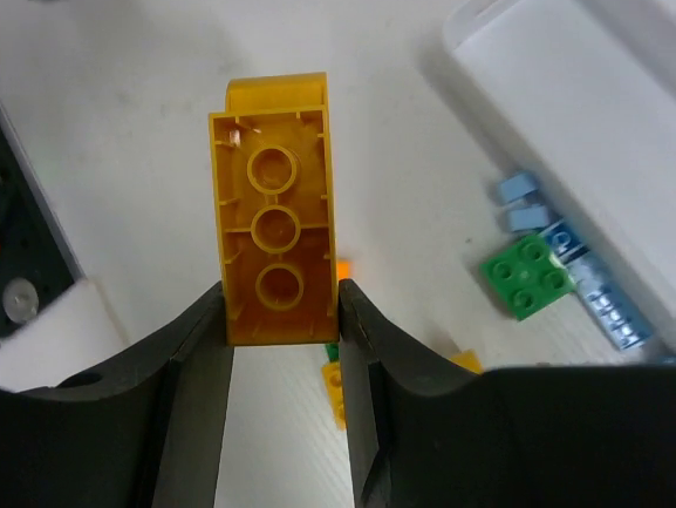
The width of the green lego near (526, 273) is 0.03 m.
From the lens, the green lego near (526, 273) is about 0.21 m away.
